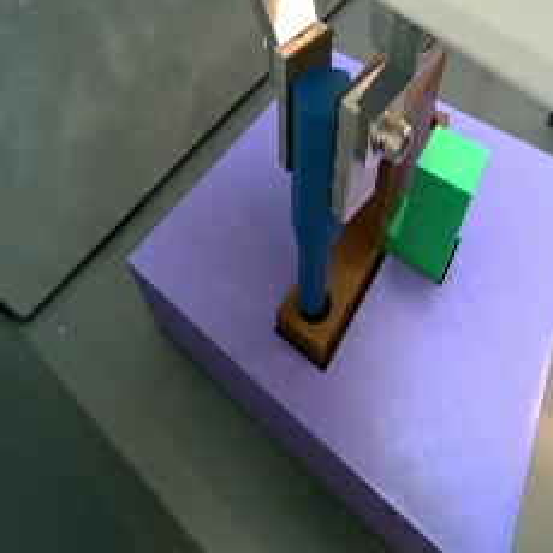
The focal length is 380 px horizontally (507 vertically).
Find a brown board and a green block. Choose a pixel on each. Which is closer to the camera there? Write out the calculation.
Brown board: pixel (357, 277), depth: about 21.4 cm
Green block: pixel (441, 200), depth: about 19.4 cm
Depths: 19.4 < 21.4
Closer to the camera: green block
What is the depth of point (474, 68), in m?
0.430
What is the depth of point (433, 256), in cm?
21.5
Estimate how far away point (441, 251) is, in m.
0.210
